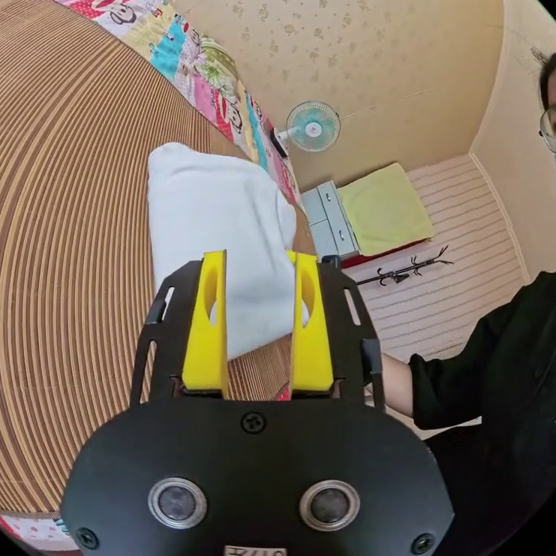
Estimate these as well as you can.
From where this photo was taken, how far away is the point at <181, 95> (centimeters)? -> 36.6
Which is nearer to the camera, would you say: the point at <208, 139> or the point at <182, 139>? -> point at <182, 139>
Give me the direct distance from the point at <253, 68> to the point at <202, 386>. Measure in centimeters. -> 135.0
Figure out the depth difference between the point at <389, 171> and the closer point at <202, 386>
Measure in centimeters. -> 172.9
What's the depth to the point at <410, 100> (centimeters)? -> 105.5
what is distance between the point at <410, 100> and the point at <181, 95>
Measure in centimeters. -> 167.4
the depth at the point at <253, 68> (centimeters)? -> 77.1
